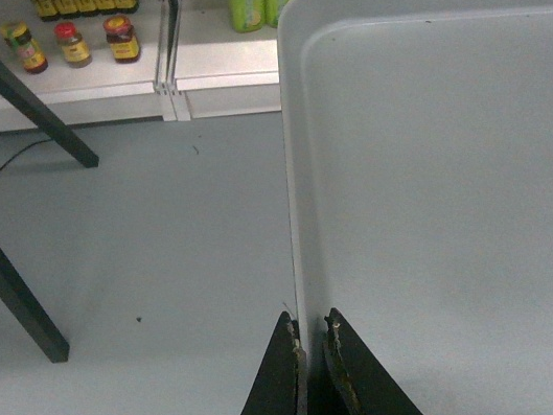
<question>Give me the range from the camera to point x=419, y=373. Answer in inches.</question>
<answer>around 3.9 inches</answer>
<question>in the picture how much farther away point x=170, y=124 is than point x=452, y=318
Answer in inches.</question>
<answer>around 48.2 inches</answer>
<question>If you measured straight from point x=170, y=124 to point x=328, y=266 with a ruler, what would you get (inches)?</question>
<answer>around 50.9 inches</answer>
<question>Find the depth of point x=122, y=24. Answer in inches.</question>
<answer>around 45.2 inches</answer>
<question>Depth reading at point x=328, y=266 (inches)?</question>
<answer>around 4.6 inches</answer>
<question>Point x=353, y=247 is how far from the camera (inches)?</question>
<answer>around 4.7 inches</answer>
